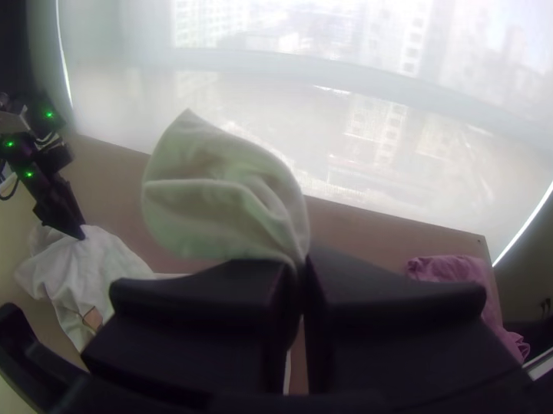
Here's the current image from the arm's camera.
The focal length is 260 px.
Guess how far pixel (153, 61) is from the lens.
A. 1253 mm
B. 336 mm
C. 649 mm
C.
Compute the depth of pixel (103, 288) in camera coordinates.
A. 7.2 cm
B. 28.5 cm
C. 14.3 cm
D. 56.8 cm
B.
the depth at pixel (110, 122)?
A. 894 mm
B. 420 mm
A.
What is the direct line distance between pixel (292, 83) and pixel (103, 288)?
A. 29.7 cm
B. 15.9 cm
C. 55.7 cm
C.
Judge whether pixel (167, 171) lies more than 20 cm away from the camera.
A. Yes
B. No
B.
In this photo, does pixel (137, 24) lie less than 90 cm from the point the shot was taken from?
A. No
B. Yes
B.
